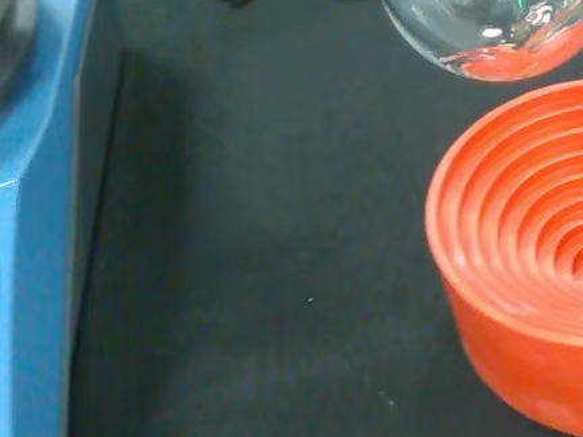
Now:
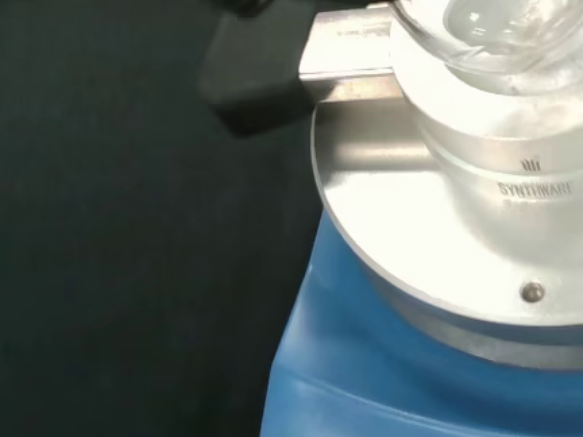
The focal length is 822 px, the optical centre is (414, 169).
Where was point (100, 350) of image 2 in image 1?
out of view
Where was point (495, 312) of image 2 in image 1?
out of view
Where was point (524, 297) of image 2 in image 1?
out of view
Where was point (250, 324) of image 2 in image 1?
out of view
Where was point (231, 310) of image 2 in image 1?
out of view
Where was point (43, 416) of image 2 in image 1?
out of view
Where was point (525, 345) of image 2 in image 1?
out of view
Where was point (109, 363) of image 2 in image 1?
out of view
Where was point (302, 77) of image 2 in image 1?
out of view
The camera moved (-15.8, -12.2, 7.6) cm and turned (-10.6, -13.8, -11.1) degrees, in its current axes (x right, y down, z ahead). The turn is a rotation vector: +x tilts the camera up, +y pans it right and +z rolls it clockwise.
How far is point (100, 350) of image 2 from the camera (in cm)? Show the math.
Match in image 1: out of view, so can't triangulate
Estimated depth ≈ 33.2 cm
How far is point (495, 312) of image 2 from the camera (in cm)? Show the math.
Match in image 1: out of view, so can't triangulate
Estimated depth ≈ 20.0 cm
